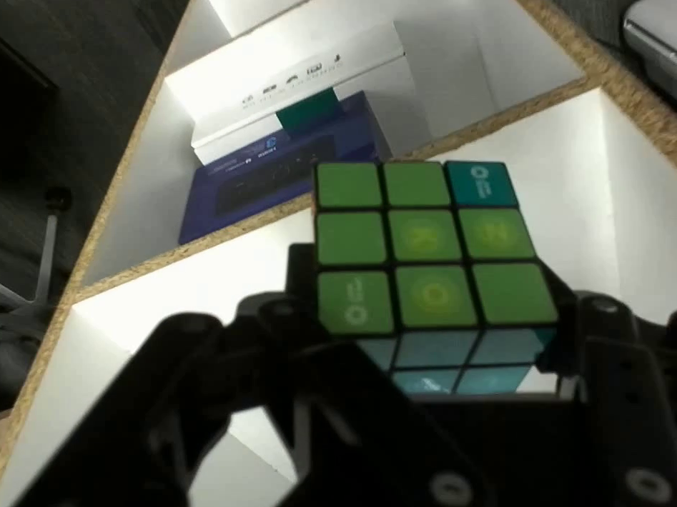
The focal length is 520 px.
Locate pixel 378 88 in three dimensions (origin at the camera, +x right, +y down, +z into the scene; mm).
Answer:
(33, -138, 441)

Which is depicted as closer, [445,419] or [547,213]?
[445,419]

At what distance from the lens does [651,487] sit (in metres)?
0.071

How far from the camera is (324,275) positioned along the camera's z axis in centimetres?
14.3

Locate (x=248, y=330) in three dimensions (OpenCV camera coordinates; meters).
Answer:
(-0.021, 0.018, 0.120)

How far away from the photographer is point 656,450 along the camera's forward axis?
0.252ft

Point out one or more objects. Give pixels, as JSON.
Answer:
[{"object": "rubix cube", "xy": [425, 240]}]

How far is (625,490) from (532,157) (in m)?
0.182

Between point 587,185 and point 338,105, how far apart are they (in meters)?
0.249

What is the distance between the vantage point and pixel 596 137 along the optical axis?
8.80 inches

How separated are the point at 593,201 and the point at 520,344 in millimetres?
135

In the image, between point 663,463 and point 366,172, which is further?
point 366,172

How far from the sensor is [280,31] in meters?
0.458

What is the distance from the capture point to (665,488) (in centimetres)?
7.1

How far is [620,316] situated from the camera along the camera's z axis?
0.125 meters

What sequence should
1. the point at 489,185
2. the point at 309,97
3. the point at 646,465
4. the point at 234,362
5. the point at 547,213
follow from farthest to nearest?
1. the point at 309,97
2. the point at 547,213
3. the point at 489,185
4. the point at 234,362
5. the point at 646,465

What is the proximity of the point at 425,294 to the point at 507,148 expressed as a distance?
117mm

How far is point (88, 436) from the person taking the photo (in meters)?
0.084
